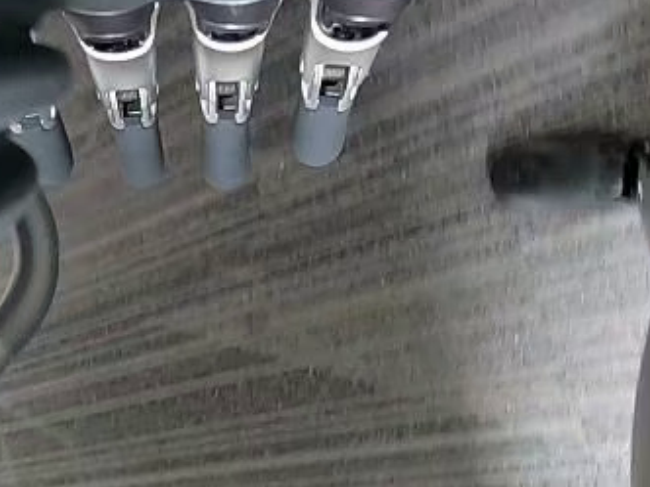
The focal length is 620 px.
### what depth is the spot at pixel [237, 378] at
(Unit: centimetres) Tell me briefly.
Relative to the camera, the spot at pixel [237, 378] sits at a depth of 71 centimetres.

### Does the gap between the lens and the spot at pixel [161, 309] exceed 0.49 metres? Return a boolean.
true

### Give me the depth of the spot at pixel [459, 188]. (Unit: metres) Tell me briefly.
Looking through the camera, the spot at pixel [459, 188] is about 0.60 metres away.

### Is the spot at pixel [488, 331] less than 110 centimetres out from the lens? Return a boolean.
true

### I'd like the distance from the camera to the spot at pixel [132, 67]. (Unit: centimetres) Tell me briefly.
From the viewpoint of this photo, the spot at pixel [132, 67] is 15 centimetres away.

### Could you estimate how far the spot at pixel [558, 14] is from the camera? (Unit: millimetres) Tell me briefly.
The camera is separated from the spot at pixel [558, 14] by 549 millimetres.

